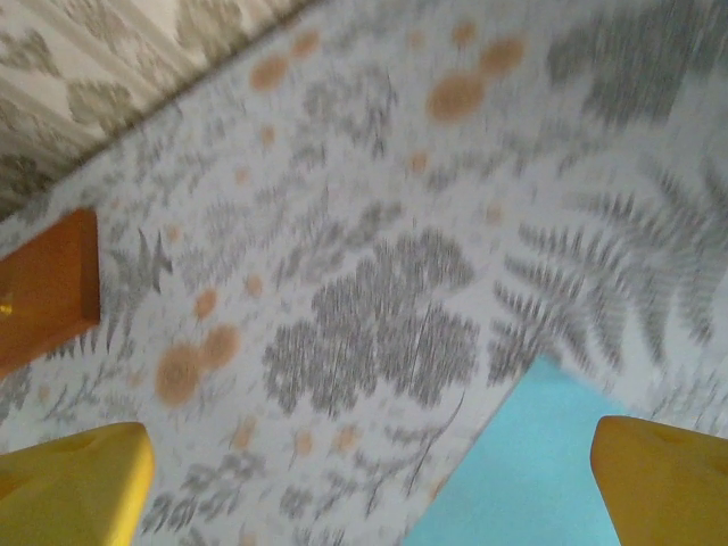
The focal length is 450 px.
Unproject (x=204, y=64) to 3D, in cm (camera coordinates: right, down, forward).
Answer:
(-16.0, -20.5, 43.3)

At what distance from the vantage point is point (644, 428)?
82 millimetres

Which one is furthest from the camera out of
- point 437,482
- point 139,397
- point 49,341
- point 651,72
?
point 49,341

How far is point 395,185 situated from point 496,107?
0.083 metres

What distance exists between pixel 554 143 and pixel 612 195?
0.156 ft

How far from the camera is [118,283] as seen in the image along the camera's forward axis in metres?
0.389

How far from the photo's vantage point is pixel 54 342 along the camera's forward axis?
39.0 centimetres

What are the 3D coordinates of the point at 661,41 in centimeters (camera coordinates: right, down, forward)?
(17.4, -13.6, 25.9)

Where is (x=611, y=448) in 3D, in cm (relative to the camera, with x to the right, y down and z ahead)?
(4.9, 3.5, 8.8)

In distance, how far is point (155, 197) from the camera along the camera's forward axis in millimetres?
405

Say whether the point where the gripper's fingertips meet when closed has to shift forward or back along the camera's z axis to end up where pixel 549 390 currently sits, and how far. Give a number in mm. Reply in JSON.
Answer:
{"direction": "forward", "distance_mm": 133}

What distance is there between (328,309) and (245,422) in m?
0.093

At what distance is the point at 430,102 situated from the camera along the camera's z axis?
0.313 m

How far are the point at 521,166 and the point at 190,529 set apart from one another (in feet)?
1.025

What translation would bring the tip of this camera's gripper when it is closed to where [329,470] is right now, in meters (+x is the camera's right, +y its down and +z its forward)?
(-0.024, 0.081, 0.167)

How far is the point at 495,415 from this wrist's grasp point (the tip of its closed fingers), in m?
0.160

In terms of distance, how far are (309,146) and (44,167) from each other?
34.5 centimetres

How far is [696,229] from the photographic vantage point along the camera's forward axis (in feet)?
0.729

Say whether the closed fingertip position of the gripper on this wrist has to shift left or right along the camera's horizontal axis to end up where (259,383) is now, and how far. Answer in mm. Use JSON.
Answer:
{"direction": "left", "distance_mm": 74}

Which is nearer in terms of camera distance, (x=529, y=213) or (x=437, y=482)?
(x=437, y=482)

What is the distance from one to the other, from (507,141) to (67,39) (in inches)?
15.09

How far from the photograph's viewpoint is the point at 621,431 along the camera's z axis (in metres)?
0.085

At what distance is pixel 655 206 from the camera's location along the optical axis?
233 millimetres

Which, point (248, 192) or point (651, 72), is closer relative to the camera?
point (651, 72)

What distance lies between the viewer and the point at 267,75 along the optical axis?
393 millimetres

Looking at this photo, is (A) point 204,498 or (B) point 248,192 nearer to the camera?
(A) point 204,498

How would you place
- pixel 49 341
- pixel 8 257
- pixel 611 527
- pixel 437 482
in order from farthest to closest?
pixel 8 257 > pixel 49 341 > pixel 437 482 > pixel 611 527
